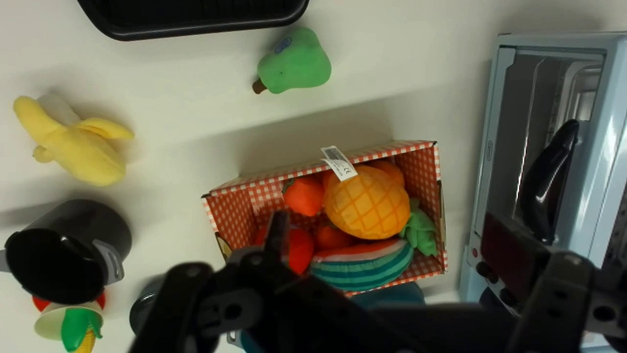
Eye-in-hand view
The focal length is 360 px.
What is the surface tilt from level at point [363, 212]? 12 deg
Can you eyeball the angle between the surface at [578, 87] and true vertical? 3 deg
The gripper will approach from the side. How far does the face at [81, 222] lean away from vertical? 1 deg
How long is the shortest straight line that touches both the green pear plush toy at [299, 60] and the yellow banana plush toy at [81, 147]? 15.9 centimeters
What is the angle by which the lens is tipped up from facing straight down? 23 deg
